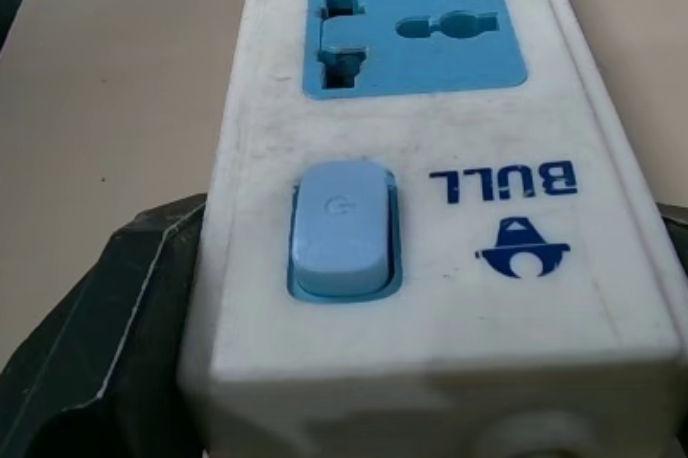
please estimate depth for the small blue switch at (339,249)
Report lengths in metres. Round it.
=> approximately 0.07 metres
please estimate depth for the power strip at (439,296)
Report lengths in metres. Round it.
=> approximately 0.07 metres
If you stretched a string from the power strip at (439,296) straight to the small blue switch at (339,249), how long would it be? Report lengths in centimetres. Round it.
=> approximately 1 centimetre
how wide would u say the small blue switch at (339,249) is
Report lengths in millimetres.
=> approximately 10 millimetres
